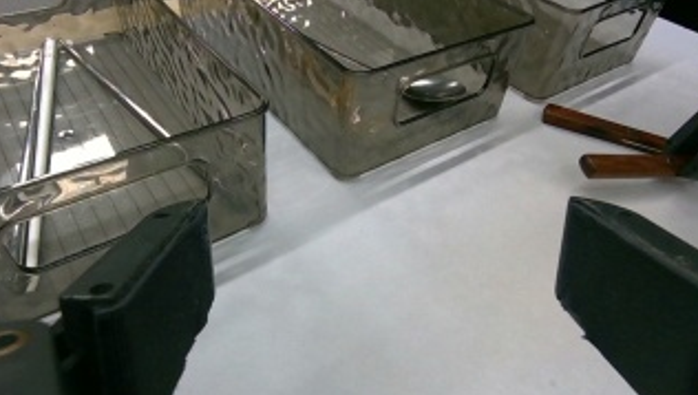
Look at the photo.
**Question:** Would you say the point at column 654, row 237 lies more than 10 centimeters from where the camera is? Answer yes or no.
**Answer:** no

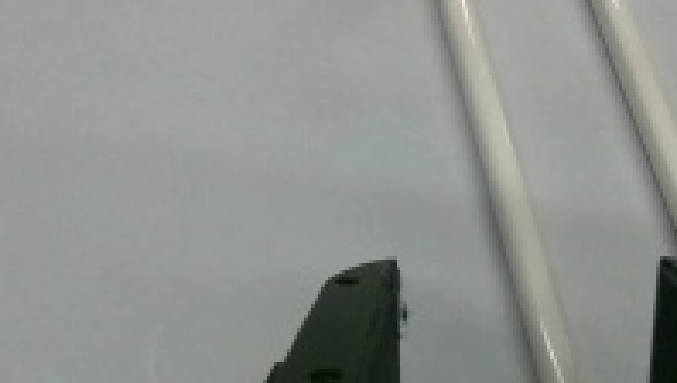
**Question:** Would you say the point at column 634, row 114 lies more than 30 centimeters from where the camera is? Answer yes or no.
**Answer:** no

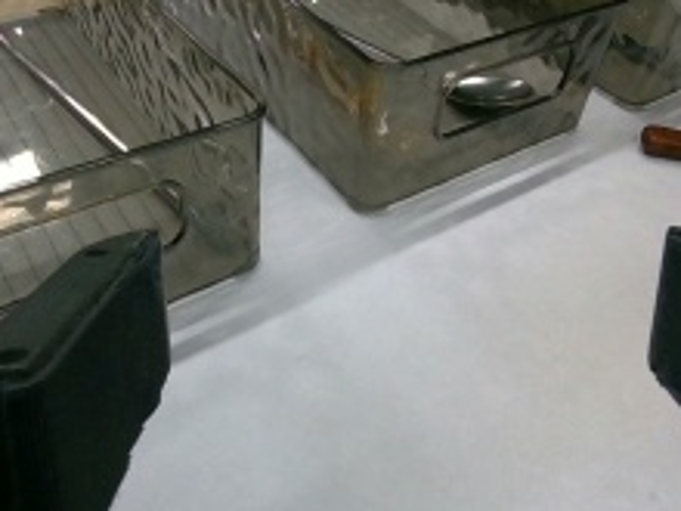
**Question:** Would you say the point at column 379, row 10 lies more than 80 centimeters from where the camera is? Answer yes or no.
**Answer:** no

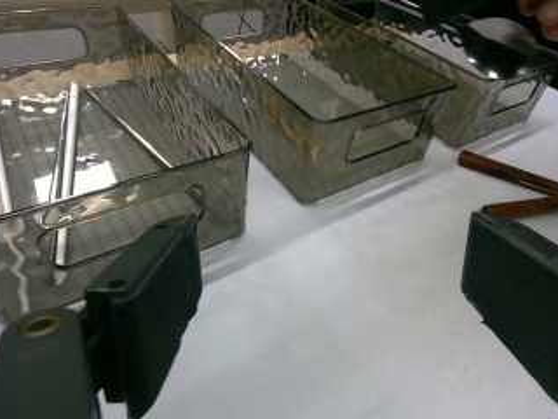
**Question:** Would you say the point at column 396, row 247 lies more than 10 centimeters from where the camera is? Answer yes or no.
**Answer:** yes

